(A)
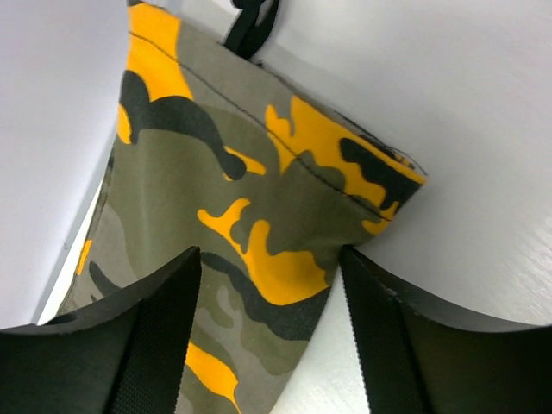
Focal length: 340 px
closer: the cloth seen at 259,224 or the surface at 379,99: the surface at 379,99
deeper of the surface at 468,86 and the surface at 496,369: the surface at 468,86
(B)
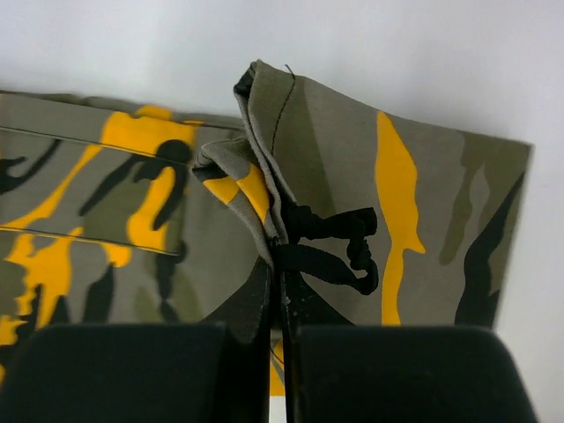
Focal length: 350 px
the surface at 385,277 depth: 27 cm
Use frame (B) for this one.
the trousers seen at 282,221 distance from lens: 14 cm
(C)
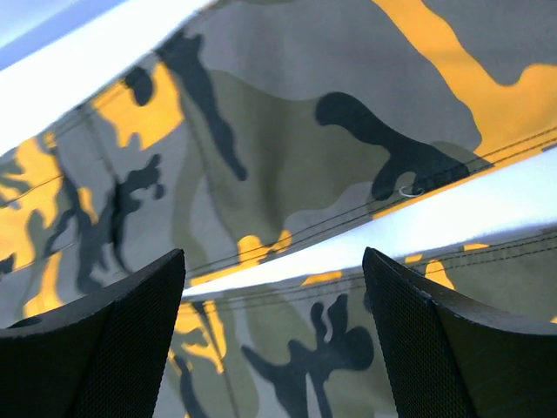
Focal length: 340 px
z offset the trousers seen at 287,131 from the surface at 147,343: 14 cm
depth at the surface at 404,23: 22 cm
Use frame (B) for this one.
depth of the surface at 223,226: 27 cm
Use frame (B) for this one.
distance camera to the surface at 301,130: 23 cm
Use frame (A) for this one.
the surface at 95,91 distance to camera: 25 cm
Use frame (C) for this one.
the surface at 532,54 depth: 20 cm
